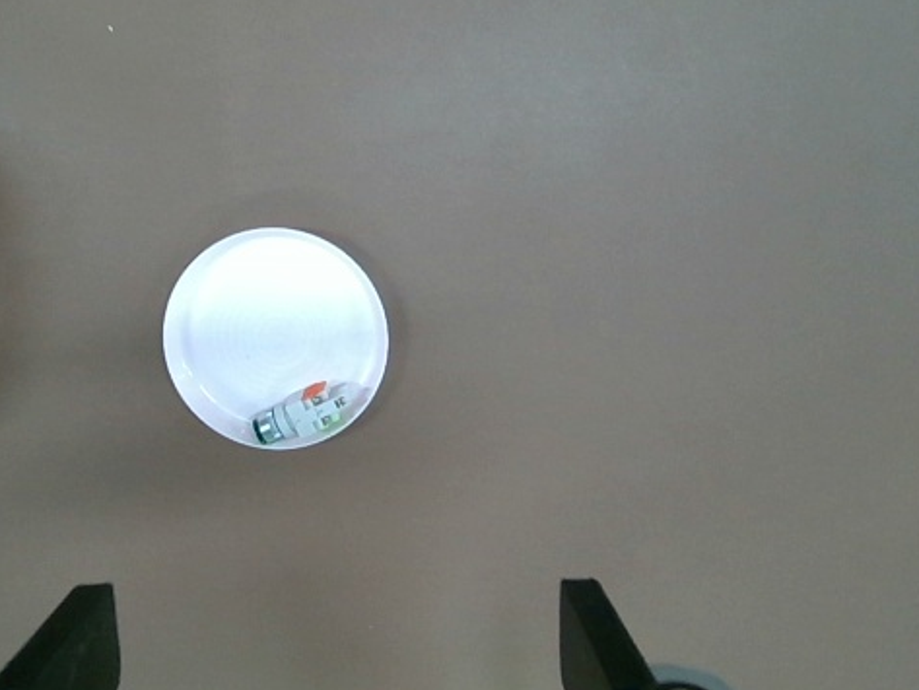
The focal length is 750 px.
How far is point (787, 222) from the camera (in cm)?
61.0
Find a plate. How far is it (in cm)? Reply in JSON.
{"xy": [274, 319], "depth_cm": 62.3}
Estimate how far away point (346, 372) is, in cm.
62.8
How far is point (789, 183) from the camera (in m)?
0.605
